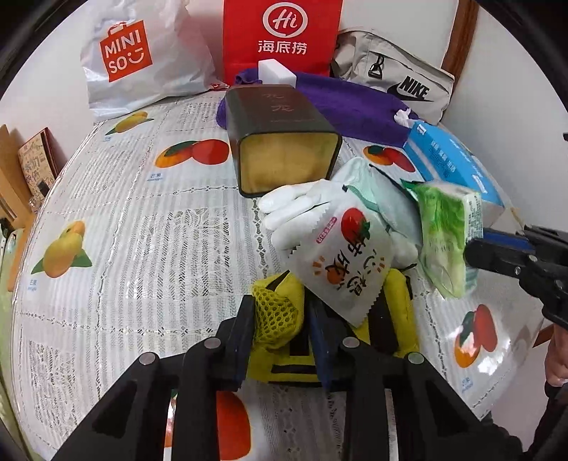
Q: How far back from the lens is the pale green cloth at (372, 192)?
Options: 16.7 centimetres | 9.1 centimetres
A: 16.7 centimetres
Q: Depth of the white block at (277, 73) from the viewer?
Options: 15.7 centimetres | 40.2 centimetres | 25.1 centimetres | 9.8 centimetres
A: 25.1 centimetres
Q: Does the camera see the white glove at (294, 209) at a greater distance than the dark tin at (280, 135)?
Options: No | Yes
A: Yes
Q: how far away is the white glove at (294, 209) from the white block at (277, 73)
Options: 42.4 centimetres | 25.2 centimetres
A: 25.2 centimetres
